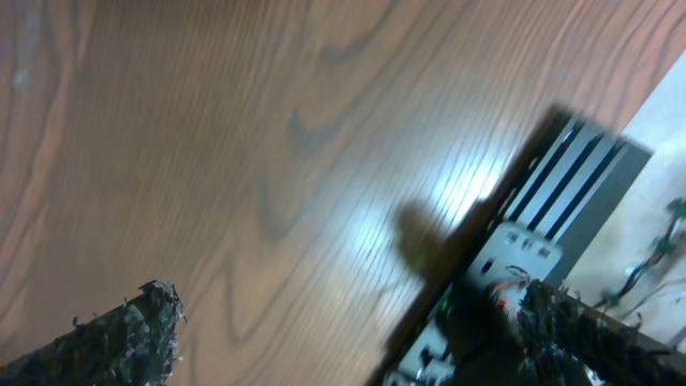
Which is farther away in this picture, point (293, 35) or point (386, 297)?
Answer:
point (386, 297)
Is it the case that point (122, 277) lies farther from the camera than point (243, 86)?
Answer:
yes
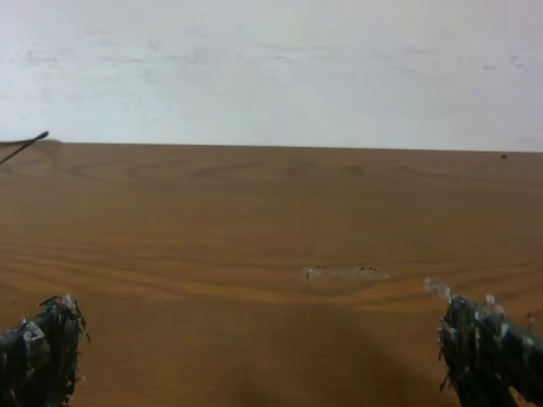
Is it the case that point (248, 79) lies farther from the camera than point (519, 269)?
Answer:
yes
